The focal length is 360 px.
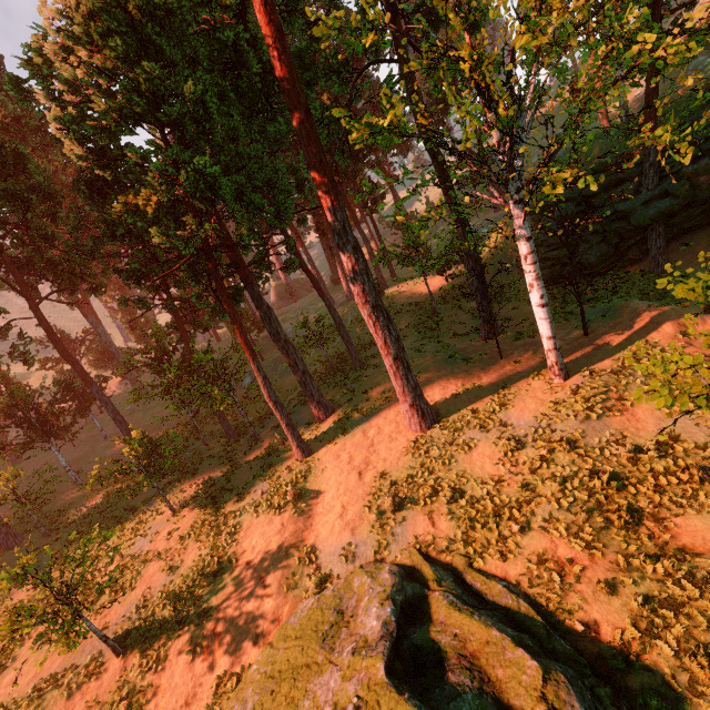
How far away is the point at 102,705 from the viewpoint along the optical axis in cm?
1209

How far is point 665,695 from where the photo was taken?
21.6ft

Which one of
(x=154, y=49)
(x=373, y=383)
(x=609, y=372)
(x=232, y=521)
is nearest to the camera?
(x=154, y=49)

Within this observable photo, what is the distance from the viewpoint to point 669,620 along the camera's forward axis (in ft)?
24.6

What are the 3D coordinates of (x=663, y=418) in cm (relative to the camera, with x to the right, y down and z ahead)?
(1070, 221, 1230)

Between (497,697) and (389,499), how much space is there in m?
7.64

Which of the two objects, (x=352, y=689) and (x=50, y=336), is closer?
(x=352, y=689)

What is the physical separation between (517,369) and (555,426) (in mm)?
5160

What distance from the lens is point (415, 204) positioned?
79500mm

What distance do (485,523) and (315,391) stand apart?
1235 centimetres

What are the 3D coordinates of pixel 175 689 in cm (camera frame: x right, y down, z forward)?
(-590, 1102, 1170)

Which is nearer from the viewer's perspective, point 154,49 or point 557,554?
point 557,554

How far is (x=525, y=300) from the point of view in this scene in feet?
81.4

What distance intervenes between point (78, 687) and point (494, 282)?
113 ft

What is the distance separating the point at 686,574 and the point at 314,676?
8.80 metres

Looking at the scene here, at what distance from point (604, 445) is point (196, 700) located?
15649 mm

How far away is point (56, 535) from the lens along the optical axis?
75.8 ft

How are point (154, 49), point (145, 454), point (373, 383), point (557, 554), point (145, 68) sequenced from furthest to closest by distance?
point (145, 454), point (373, 383), point (154, 49), point (145, 68), point (557, 554)

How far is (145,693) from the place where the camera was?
11.9 metres

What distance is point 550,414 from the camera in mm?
14125

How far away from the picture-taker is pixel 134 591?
15.8 m

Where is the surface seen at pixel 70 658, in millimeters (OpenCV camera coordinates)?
(-11147, 11885, 13906)

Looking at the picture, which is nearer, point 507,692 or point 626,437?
point 507,692
